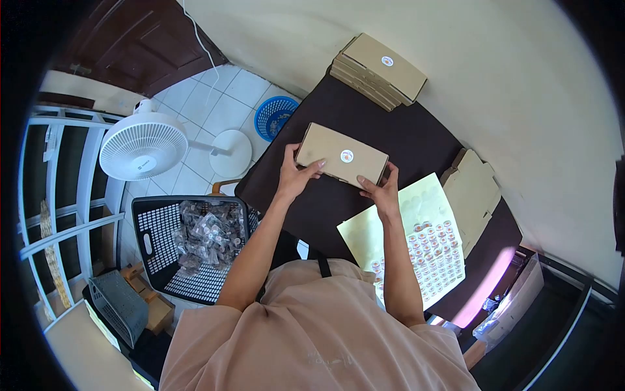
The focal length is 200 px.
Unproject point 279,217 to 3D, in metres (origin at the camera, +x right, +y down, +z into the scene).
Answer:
(-0.091, 0.023, 0.407)

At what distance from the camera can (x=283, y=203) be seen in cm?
41.5

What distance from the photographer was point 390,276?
15.51 inches

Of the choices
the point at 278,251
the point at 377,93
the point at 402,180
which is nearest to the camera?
the point at 377,93

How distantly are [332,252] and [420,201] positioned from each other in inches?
11.64

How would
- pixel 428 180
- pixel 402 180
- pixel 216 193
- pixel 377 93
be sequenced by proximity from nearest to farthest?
pixel 377 93 < pixel 428 180 < pixel 402 180 < pixel 216 193

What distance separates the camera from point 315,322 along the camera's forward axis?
0.820 ft

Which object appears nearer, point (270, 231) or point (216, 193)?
point (270, 231)

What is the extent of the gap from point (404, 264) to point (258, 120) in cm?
105.7

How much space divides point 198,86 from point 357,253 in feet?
5.640

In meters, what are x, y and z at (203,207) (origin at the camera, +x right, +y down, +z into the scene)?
(-0.589, 0.010, 0.860)

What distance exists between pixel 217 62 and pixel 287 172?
4.765ft

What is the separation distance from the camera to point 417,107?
502 millimetres

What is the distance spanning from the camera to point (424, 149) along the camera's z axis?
1.772 feet

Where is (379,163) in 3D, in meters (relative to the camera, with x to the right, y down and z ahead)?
(0.135, -0.102, 0.465)

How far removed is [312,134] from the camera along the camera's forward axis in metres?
0.446

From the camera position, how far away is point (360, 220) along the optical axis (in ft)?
1.853

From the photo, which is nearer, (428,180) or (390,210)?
(390,210)

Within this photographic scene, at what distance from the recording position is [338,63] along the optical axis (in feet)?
1.359

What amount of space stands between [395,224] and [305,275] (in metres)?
0.243

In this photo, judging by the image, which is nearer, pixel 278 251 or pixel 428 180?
pixel 428 180

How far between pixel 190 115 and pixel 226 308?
1.608m

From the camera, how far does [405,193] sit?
1.779ft
